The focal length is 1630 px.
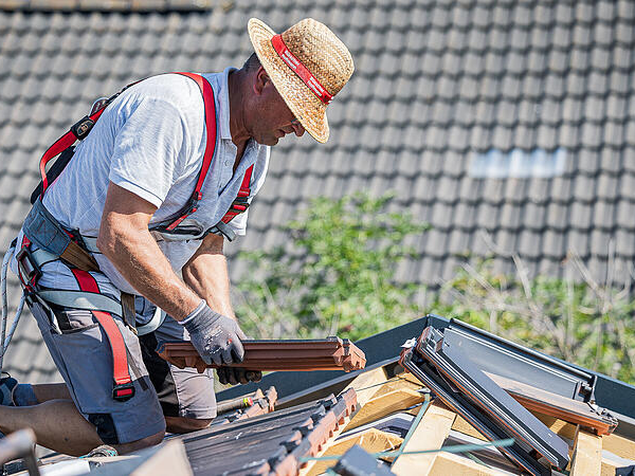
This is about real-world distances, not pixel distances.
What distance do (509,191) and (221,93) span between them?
346 inches

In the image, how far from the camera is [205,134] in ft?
15.4

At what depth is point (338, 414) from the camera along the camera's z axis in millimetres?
4121

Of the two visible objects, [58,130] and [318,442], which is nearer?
[318,442]

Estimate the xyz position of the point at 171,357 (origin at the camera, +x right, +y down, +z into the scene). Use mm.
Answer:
(-440, 360, 4924)

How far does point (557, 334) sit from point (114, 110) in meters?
6.08

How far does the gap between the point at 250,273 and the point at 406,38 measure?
13.2 feet

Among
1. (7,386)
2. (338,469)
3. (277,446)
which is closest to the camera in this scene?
(338,469)

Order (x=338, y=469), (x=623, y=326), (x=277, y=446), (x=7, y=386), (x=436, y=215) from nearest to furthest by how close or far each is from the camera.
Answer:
(x=338, y=469) → (x=277, y=446) → (x=7, y=386) → (x=623, y=326) → (x=436, y=215)

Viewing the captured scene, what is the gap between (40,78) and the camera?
52.4ft

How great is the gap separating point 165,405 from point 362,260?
563 cm

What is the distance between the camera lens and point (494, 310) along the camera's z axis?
10456mm

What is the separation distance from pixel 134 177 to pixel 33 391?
143cm

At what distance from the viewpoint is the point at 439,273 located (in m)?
12.7

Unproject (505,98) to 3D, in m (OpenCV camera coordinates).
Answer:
(1.66, -1.23, 14.36)

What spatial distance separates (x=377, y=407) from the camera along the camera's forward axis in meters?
4.92

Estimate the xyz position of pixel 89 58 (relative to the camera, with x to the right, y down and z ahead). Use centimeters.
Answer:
(-226, -178, 1614)

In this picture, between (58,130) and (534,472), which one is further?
(58,130)

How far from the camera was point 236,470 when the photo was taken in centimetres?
332

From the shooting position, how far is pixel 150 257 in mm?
4471

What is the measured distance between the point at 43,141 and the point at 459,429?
10.7 metres

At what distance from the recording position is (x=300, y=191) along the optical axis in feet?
45.9

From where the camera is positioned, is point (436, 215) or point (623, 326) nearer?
point (623, 326)
